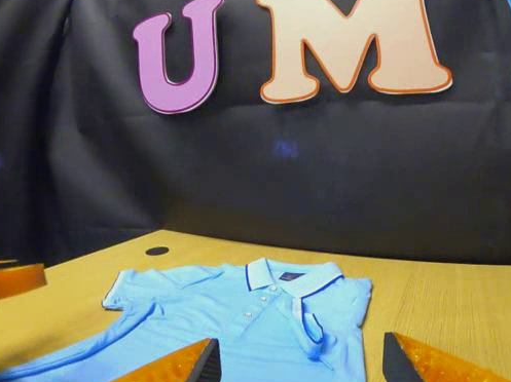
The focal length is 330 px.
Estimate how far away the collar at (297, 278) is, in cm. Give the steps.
Real span ≈ 14.9 cm
Edges: (245, 276), (332, 281)
Span in the image = √((332 − 245)² + (281 − 276)²) = 87 px
Distance = focal length × real span / span in the image = 330 × 14.9 / 87 = 56.5 cm
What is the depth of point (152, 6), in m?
0.66
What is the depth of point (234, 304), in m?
0.46
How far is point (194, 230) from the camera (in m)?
0.81
